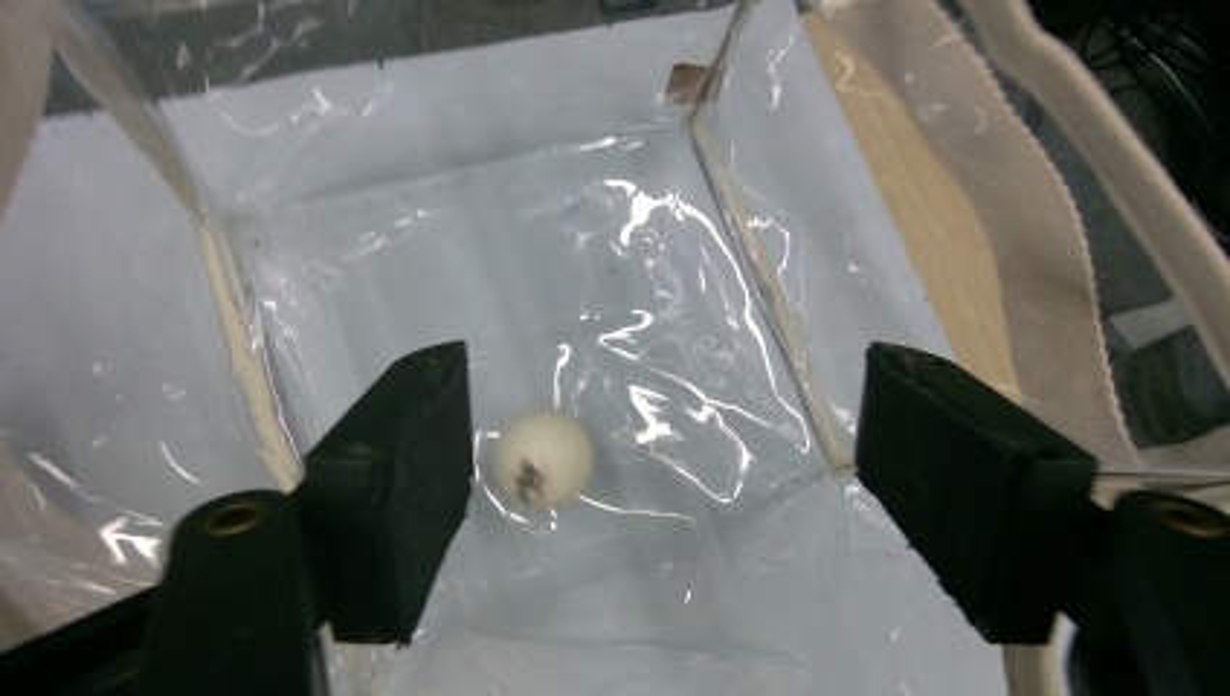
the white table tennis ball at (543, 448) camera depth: 28.7 cm
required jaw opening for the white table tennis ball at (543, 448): 4.5 cm
